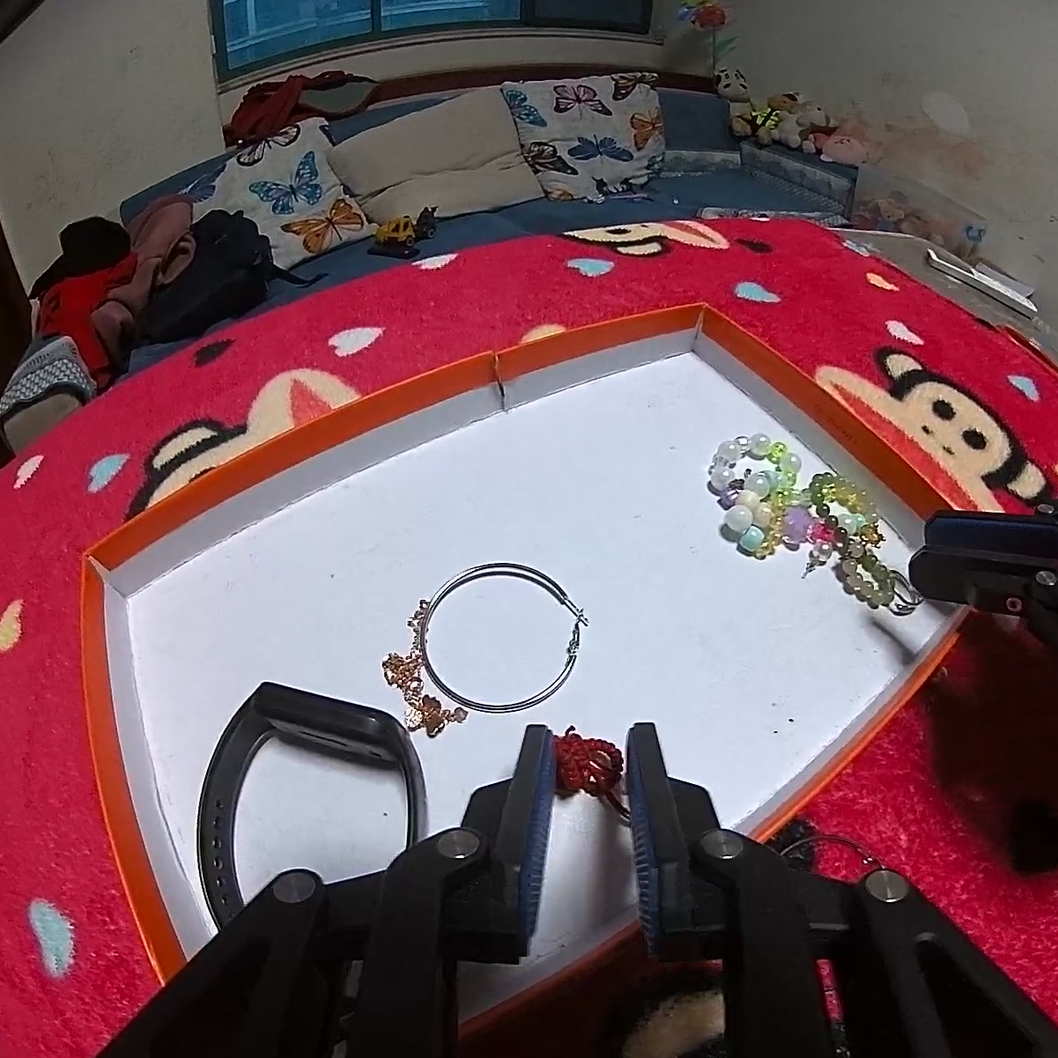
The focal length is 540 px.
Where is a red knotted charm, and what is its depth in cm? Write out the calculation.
Position in the image: (588, 764)
Edges: (584, 793), (603, 740)
Size in pixels = sqrt((603 - 584)^2 + (793 - 740)^2) = 56 px
Real size ≈ 1.6 cm
Distance = focal length * real size / size in pixels = 540 * 1.6 / 56 = 15.4 cm
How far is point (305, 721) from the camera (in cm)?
12.4
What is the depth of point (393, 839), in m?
0.131
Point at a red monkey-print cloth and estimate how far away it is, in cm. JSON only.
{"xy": [634, 269], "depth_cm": 31.9}
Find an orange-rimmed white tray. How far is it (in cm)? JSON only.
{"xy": [379, 401], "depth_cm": 18.6}
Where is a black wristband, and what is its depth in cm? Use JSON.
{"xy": [308, 806], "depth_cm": 13.2}
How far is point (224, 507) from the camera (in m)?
0.169
